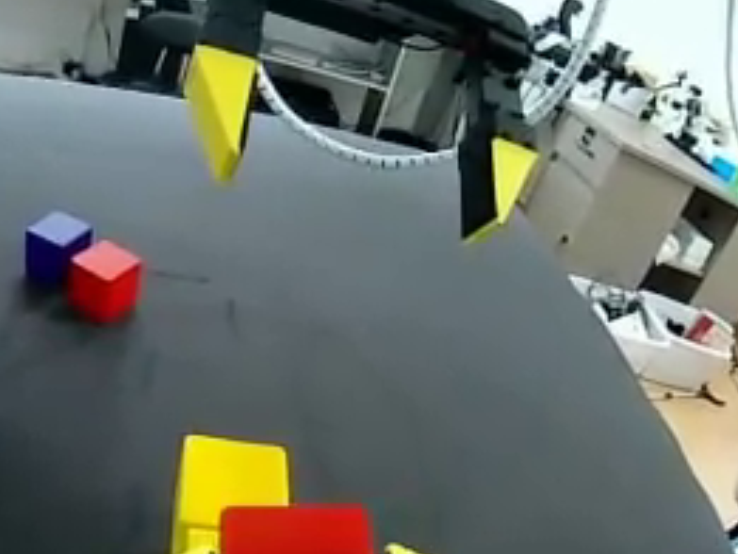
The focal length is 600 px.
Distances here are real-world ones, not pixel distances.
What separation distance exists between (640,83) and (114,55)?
8.429 ft

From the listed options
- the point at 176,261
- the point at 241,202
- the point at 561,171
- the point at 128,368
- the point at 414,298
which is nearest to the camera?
the point at 128,368

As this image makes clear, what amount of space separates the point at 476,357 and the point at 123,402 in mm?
243

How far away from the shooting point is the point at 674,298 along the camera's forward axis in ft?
7.493

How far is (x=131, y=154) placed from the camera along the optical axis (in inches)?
19.96

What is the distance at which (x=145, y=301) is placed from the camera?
0.345 metres

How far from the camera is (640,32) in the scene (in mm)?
2955

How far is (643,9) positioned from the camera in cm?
289.1

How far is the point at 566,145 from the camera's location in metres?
2.096

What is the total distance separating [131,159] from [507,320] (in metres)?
0.352

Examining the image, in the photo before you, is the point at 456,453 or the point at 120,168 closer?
the point at 456,453

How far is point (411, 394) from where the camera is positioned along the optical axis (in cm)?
35.6

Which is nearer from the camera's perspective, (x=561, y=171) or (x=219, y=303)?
(x=219, y=303)

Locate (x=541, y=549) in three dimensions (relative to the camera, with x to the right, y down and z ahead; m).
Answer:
(0.095, 0.142, 0.284)

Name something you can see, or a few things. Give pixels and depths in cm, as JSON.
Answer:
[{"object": "purple cube", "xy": [55, 244], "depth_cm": 31.1}]

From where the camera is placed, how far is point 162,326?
331 millimetres

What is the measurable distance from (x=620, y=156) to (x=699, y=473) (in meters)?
1.098

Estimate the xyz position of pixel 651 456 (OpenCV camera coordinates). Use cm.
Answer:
(21.0, 12.5, 38.7)
